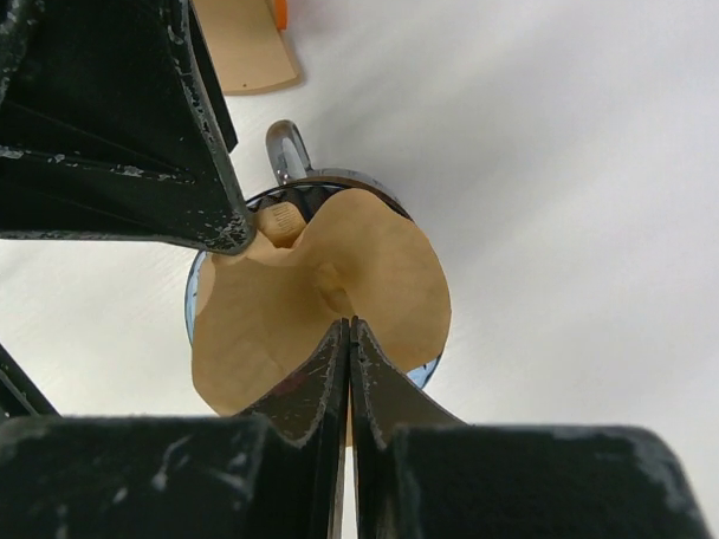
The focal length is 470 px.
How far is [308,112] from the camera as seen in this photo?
305 mm

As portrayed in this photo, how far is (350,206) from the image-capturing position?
157 millimetres

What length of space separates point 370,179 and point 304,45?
95mm

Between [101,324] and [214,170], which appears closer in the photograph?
[214,170]

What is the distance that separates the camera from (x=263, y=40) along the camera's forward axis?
29.3 cm

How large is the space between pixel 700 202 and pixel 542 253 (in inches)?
4.43

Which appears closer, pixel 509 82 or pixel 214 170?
pixel 214 170

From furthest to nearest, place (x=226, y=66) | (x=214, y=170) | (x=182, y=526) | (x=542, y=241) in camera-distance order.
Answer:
1. (x=542, y=241)
2. (x=226, y=66)
3. (x=214, y=170)
4. (x=182, y=526)

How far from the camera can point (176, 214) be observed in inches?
5.07

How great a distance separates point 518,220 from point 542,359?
4.04 inches

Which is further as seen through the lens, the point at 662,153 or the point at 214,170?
the point at 662,153

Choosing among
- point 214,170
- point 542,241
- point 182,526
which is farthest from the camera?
point 542,241

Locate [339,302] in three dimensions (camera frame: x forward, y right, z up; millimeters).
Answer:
(169, -7, -12)

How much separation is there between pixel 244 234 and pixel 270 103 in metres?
0.189

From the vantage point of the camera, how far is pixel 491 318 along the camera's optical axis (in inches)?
12.86

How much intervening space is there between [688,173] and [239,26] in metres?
0.312

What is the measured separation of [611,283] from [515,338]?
0.254ft

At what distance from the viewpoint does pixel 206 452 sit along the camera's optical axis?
0.032m

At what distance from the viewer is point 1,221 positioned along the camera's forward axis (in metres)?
0.104

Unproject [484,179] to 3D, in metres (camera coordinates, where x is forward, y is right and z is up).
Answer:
(0.311, 0.084, 0.061)

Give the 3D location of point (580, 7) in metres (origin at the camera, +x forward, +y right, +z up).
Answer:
(0.292, 0.141, 0.168)

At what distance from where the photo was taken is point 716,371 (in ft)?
1.086

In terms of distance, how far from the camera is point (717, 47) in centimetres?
29.5
